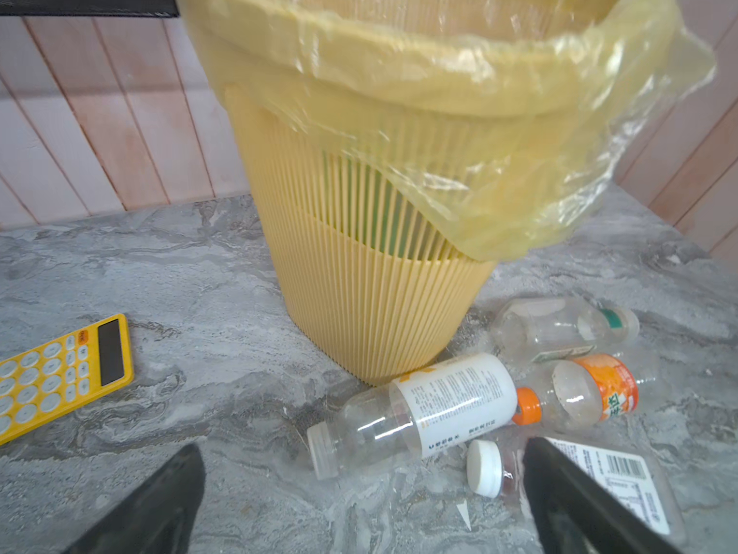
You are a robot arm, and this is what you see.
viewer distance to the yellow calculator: 31.0 cm
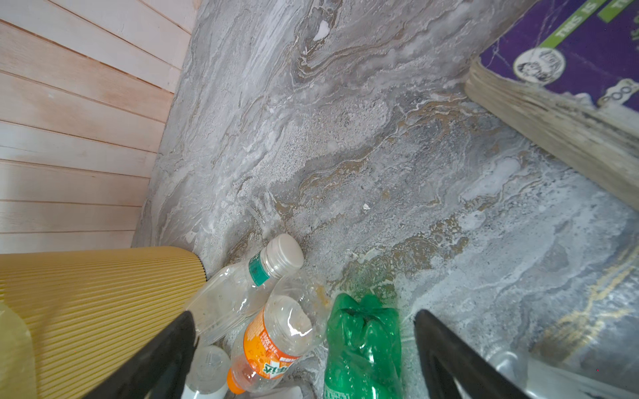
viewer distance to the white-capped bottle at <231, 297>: 24.5 cm
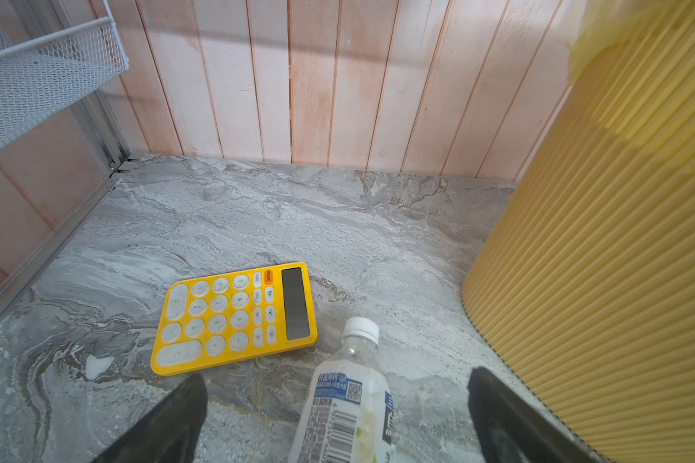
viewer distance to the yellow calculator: 24.4 cm
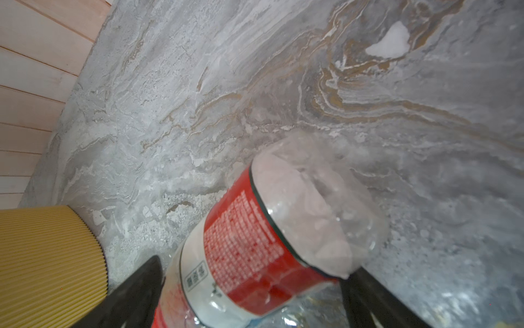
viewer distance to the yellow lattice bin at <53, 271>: 20.2 cm
